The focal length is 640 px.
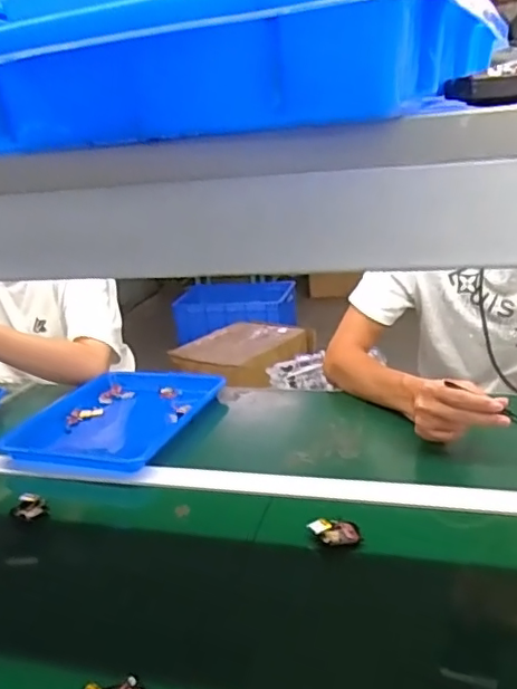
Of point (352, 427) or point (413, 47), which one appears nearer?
point (413, 47)

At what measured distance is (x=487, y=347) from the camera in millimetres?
1045

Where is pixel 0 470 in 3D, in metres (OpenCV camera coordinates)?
(-0.369, 0.181, 0.895)

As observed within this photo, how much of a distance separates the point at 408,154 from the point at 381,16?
0.152 ft

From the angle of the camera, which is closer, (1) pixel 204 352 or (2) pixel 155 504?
(2) pixel 155 504

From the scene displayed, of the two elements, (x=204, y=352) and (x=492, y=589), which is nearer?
(x=492, y=589)

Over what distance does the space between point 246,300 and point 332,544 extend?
224.3 centimetres

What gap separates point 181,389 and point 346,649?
1.687ft

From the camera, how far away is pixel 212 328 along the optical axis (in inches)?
109.97

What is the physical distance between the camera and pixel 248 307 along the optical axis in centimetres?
284.1

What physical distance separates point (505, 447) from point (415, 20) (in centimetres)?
98.8

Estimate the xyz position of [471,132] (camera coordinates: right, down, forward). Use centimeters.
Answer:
(7.5, -7.5, 23.8)

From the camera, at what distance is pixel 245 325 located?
2.75 meters

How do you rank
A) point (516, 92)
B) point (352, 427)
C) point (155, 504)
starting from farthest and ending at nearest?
point (352, 427)
point (155, 504)
point (516, 92)

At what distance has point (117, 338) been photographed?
4.002ft

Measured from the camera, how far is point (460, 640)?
41.17 inches

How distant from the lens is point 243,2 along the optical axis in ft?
0.67

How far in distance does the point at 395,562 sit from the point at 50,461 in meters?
0.56

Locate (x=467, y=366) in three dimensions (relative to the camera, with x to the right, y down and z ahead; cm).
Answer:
(34.0, 3.8, 106.9)

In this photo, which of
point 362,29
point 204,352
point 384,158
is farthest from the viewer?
point 204,352

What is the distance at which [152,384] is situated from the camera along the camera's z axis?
111.2cm

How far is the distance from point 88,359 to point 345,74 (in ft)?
3.09

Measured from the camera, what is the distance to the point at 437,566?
1019mm
